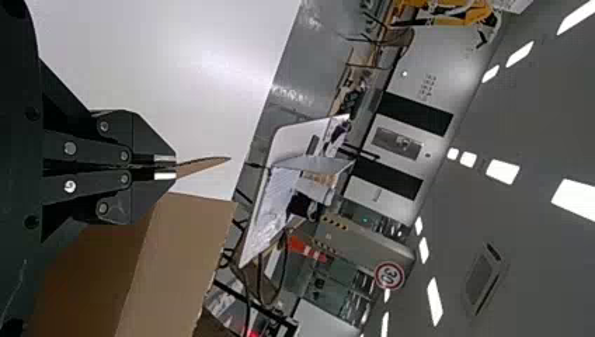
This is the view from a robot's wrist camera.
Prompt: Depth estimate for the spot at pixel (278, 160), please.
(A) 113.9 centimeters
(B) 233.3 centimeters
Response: A

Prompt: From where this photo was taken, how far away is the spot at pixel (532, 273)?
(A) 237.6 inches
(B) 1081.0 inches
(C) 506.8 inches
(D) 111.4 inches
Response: D

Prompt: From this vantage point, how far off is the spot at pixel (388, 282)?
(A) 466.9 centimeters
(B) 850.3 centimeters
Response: A

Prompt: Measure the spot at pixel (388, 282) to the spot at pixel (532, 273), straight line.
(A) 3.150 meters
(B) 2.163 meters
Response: B

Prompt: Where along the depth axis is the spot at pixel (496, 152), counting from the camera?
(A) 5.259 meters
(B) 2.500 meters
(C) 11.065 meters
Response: A

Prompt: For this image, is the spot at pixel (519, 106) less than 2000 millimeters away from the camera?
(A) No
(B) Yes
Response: A

